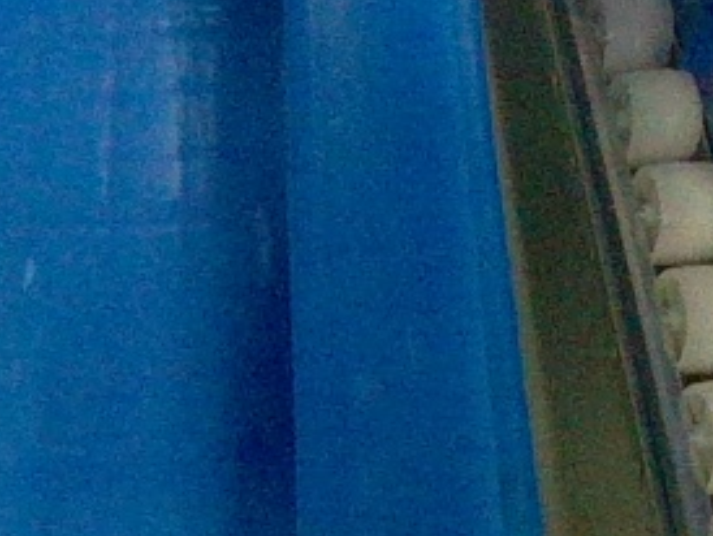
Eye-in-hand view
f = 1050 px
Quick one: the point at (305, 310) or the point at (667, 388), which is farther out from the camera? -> The point at (667, 388)
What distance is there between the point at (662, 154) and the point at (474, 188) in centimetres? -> Approx. 26.7 cm
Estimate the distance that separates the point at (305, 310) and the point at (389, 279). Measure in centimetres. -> Approx. 0.7 cm
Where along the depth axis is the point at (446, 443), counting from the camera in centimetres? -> Approx. 7.7 cm
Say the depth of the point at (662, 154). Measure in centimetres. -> Approx. 34.1 cm
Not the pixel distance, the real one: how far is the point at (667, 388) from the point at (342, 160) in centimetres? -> Approx. 22.8 cm
